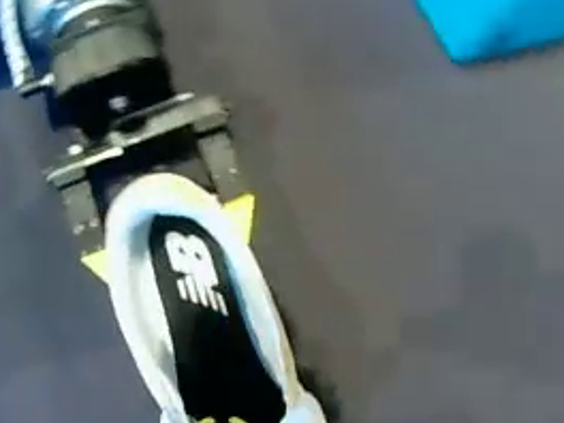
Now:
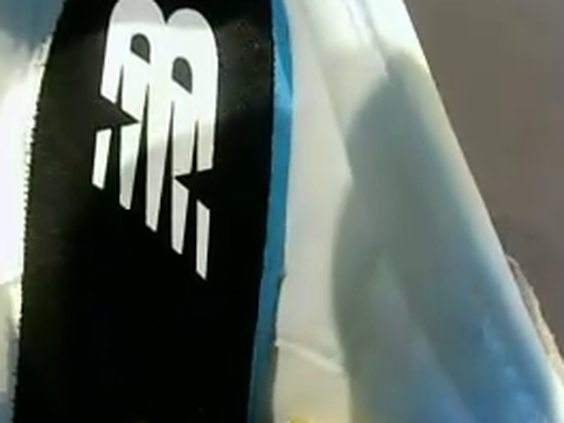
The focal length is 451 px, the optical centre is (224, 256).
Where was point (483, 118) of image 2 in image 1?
[317, 208]
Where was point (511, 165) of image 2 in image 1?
[336, 222]
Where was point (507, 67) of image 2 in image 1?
[324, 176]
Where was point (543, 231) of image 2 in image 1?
[362, 243]
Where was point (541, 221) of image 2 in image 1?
[359, 239]
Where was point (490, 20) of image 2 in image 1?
[310, 156]
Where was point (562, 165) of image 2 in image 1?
[365, 209]
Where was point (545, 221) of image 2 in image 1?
[362, 238]
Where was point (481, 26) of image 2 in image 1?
[307, 162]
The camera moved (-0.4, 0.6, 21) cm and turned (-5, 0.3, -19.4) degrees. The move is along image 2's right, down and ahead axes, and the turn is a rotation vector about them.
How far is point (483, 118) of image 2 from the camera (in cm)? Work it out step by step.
Match in image 1: (317, 208)
Lens distortion: too large to triangulate
Estimated depth ~ 12.9 cm
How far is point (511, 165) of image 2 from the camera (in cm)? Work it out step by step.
Match in image 1: (336, 222)
Lens distortion: too large to triangulate
Estimated depth ~ 12.9 cm
